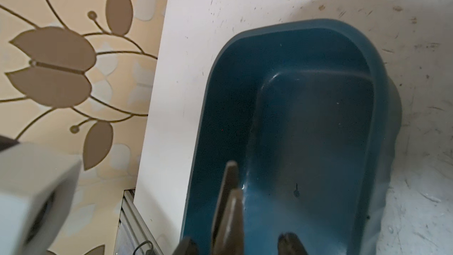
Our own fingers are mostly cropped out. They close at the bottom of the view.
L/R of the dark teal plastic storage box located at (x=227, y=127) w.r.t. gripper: left
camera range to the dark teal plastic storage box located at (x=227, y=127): 10.5 inches
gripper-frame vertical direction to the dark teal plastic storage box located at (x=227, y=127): down
